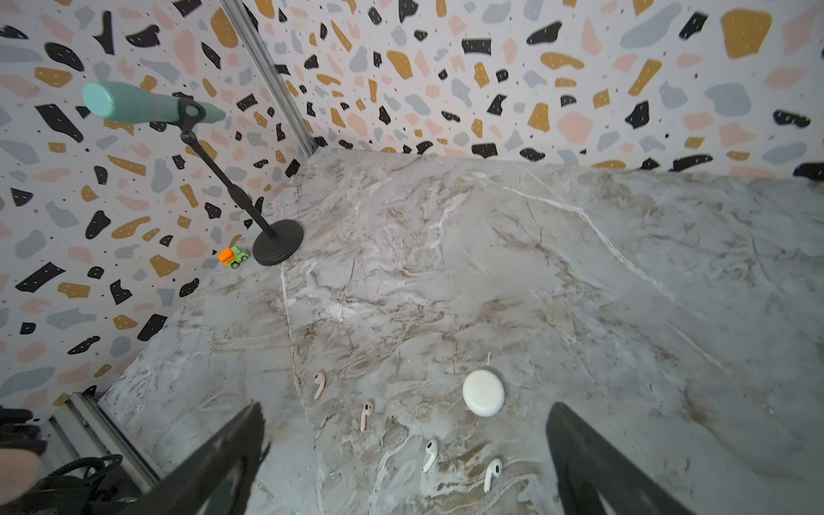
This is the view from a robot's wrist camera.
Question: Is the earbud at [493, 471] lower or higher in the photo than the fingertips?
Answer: Lower.

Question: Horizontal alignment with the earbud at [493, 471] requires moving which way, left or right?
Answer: Right.

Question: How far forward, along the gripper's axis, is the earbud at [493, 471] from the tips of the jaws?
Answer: 4.7 inches.

